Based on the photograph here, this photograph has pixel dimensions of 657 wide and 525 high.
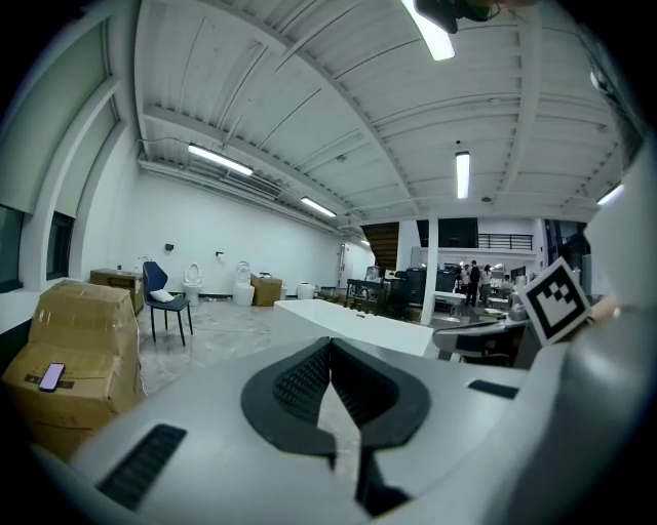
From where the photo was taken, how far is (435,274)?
11.106 feet

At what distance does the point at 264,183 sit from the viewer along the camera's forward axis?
10.553 ft

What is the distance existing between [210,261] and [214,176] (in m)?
1.963

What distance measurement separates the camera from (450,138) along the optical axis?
1482 mm

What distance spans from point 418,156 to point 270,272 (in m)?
4.403

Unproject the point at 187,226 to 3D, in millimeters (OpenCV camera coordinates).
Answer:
(-3165, -806, 2737)

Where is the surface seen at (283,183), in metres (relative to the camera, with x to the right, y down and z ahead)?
(-1.077, -1.919, 3.455)

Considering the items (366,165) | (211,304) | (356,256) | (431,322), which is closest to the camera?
(366,165)

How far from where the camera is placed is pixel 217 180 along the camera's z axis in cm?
275.3

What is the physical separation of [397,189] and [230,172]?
11.943ft

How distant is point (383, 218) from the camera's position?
4.544 meters

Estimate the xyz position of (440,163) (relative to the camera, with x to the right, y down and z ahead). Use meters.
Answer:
(1.896, -1.661, 2.015)

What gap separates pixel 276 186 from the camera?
128.31 inches

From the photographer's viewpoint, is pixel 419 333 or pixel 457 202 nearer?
pixel 419 333

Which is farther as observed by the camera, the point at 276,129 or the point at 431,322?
the point at 431,322

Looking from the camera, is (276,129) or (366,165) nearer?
(276,129)

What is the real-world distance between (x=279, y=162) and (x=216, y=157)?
115.4 cm

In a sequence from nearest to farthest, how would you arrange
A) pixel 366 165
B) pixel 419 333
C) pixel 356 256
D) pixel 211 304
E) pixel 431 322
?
pixel 419 333
pixel 366 165
pixel 211 304
pixel 431 322
pixel 356 256

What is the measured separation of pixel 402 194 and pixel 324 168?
189.0 centimetres

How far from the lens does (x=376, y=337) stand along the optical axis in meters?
1.454

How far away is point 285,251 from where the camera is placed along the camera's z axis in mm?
4720

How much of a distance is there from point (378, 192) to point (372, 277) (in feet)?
9.085

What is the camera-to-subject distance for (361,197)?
12.391 feet
